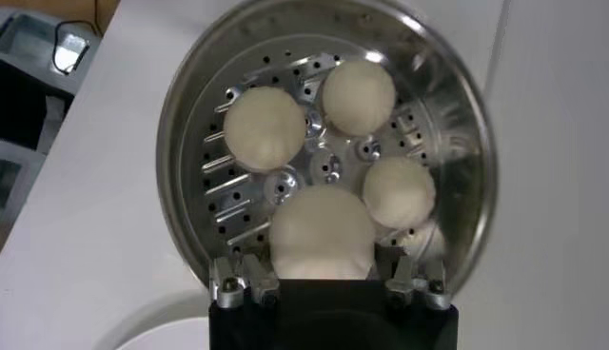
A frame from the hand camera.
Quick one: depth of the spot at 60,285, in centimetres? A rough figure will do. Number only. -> 38
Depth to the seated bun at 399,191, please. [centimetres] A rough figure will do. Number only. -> 29
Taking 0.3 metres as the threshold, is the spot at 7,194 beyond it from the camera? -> Yep
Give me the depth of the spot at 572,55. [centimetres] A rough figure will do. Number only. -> 57
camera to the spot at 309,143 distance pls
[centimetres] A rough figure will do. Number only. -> 31
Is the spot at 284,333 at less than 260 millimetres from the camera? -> Yep
